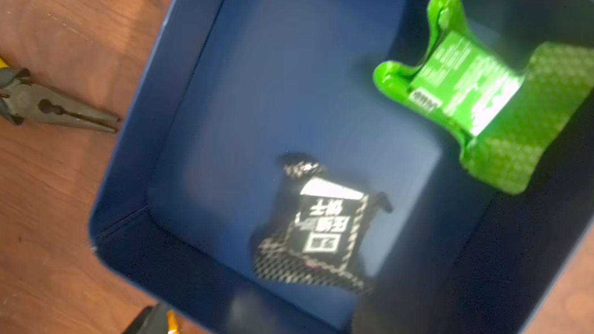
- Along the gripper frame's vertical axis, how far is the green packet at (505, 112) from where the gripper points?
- 3.1 cm up
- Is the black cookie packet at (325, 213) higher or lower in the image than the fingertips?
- higher
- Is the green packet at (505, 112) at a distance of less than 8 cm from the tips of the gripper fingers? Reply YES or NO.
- NO
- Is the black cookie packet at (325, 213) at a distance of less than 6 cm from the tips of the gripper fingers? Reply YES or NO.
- NO
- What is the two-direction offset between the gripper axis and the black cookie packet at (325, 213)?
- 3.4 cm to the right / 2.3 cm down
